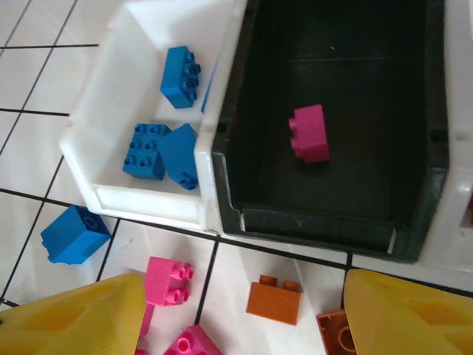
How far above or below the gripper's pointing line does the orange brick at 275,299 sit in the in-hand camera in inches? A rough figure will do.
down by 3 inches
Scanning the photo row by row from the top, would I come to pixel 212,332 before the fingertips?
no
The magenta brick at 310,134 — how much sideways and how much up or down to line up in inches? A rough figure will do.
right by 2 inches, up by 0 inches
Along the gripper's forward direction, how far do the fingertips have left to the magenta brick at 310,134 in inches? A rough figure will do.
5 inches
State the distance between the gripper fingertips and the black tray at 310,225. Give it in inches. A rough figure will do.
4 inches
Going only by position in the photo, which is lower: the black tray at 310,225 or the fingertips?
the fingertips
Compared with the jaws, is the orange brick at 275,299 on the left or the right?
right
